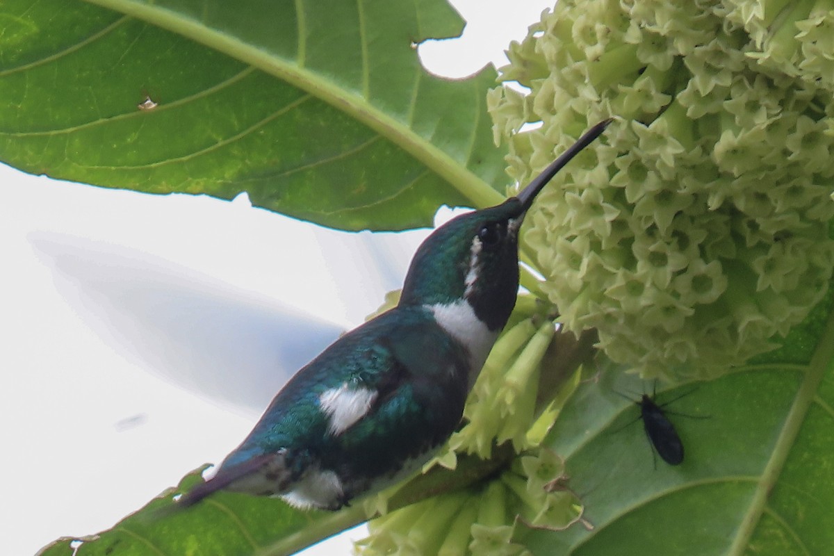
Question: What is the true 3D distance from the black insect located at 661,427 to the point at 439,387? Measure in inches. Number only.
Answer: 1.4

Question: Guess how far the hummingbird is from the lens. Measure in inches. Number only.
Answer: 7.6

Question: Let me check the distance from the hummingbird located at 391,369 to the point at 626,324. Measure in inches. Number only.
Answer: 1.1

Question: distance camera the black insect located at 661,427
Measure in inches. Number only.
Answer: 8.3

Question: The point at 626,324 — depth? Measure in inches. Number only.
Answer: 7.5

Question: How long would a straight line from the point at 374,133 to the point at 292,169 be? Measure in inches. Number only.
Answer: 0.5

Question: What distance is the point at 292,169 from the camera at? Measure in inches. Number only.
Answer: 9.5

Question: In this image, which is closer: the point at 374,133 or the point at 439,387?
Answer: point at 439,387

